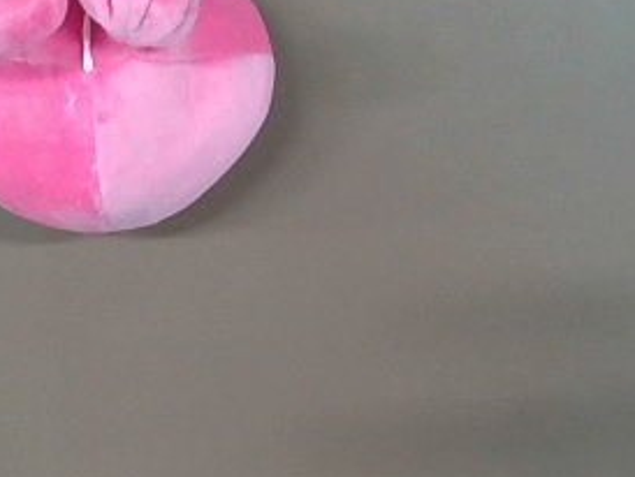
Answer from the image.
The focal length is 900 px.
The surface at [606, 135] has a depth from the camera of 56.8 cm.
The surface at [388, 197] has a depth from the camera of 55.9 cm.
The surface at [47, 119] has a depth from the camera of 39.6 cm.
